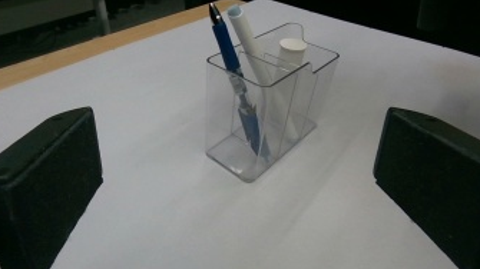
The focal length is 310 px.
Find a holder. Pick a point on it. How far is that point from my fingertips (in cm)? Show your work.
Where the fingertips would meet: at (242, 140), depth ≈ 11.2 cm
Holder: at (254, 133), depth ≈ 25.1 cm
Ahead = object depth - fingertip depth = 25.1 - 11.2 = 13.9 cm
Right of the fingertips ≈ 2.2 cm
Down from the fingertips ≈ -0.3 cm
Distance = sqrt(ahead^2 + right^2 + down^2) = sqrt(13.9^2 + 2.2^2 + (-0.3)^2) = 14.1 cm
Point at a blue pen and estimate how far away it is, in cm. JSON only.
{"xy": [247, 113], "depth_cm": 24.3}
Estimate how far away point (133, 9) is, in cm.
246.7
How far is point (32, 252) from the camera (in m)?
0.06
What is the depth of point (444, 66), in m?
0.48
